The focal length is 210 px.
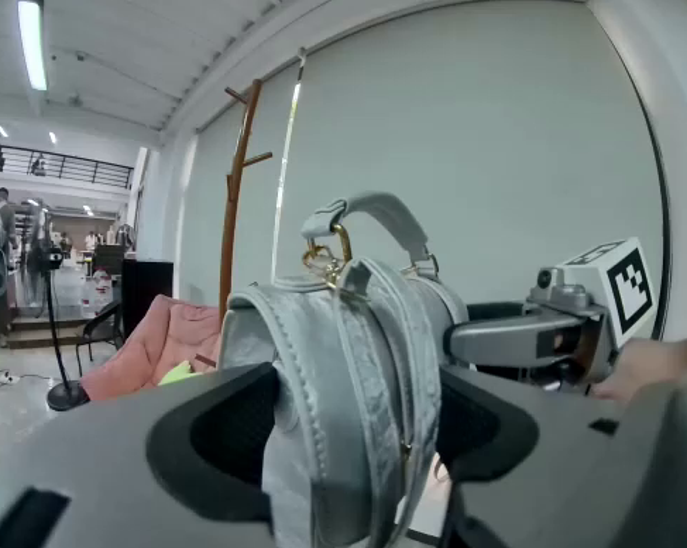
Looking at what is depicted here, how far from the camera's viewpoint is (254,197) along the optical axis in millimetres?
1274

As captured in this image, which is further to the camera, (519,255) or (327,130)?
(327,130)

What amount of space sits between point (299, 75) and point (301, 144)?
614 mm

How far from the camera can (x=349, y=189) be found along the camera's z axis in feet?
2.956

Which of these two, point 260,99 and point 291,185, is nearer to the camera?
point 291,185

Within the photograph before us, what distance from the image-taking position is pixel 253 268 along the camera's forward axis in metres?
1.273

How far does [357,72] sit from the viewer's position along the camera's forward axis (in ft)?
2.817

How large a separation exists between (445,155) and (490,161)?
6.55 inches

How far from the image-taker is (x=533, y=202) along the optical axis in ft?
1.760

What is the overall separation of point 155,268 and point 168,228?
3.251ft

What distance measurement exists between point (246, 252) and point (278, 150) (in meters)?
0.689

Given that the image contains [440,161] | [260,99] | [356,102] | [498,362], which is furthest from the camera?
[260,99]

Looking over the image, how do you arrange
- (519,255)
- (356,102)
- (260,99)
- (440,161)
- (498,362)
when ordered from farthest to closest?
(260,99) → (356,102) → (440,161) → (519,255) → (498,362)

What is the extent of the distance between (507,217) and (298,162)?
102.3 cm

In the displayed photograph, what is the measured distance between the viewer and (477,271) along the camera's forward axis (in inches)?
25.54

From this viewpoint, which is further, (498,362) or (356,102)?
(356,102)

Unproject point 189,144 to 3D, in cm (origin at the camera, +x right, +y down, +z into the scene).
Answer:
(-183.1, -151.6, 194.0)

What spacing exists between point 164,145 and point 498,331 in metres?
3.841

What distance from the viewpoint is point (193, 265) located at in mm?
1805

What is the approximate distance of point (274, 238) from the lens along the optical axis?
3.817ft

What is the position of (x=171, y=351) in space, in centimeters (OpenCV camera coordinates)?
(-98.7, 45.6, 99.8)

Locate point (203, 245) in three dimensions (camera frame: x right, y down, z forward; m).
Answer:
(-1.238, -0.240, 1.679)

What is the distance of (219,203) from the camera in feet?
5.049
